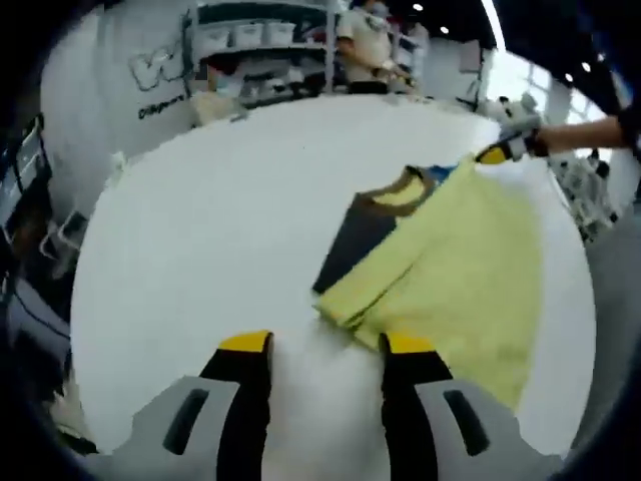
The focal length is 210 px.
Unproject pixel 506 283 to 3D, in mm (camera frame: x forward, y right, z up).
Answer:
(148, 175, -41)

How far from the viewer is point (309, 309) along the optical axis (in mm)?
154

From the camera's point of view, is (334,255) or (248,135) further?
(248,135)

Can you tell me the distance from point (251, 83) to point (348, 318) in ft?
9.376

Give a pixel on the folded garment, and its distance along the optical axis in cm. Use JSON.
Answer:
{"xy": [451, 261], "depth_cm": 16.8}

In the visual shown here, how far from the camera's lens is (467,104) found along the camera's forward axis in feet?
4.677

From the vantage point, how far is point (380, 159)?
0.337m

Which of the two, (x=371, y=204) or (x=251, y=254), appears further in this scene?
(x=371, y=204)

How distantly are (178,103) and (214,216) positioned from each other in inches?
94.73

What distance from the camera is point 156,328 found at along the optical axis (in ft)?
0.439

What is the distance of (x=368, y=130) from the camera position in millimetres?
469

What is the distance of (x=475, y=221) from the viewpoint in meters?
0.205

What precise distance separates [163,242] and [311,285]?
0.197 meters

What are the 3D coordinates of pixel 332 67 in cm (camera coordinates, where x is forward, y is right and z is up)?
(188.3, 7.8, 202.9)

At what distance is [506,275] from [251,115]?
0.866 meters

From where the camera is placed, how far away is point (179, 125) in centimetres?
166.8

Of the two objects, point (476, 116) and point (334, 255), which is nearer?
point (334, 255)

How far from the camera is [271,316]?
0.150m
